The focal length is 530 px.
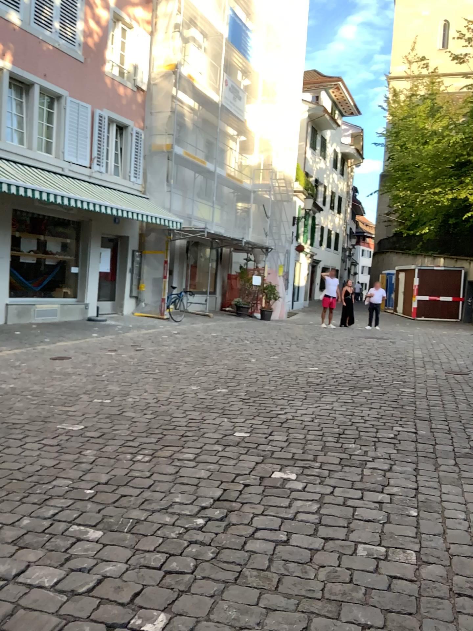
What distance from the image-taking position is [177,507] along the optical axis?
277cm

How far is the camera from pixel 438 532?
2.53 metres

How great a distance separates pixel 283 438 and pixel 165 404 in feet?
4.61

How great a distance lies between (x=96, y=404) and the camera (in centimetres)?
488

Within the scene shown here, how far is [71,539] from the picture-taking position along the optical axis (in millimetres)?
2445

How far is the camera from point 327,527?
2570 millimetres

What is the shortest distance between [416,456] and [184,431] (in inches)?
66.8

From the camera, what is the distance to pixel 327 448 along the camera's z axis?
3.72 m

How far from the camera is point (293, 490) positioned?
301 cm

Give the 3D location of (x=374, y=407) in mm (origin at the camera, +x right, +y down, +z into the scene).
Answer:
(1269, 896, 4824)

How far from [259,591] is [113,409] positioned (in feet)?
9.53

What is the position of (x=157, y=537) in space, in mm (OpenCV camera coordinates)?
(-363, 1067, 2463)

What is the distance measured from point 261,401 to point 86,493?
2315 mm

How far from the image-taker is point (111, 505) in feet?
9.17

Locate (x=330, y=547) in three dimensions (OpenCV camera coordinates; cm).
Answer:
(43, 108, 238)

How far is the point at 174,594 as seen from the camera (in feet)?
6.74

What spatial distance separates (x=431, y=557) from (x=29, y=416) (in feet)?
11.1
